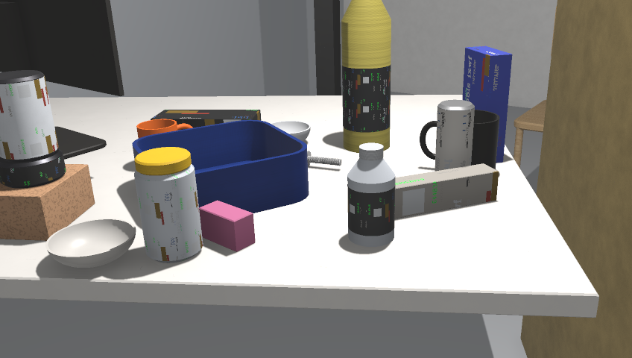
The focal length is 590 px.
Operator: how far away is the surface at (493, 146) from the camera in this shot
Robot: 36.3 inches
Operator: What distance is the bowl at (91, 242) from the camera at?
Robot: 30.0 inches
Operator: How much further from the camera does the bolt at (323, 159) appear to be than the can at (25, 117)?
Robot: 9.4 inches
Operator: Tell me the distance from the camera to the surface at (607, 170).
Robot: 42.4 inches
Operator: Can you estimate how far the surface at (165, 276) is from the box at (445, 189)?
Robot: 15.5 inches
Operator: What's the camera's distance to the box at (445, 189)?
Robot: 32.5 inches
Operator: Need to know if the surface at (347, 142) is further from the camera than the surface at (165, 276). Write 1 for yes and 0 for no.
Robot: 1
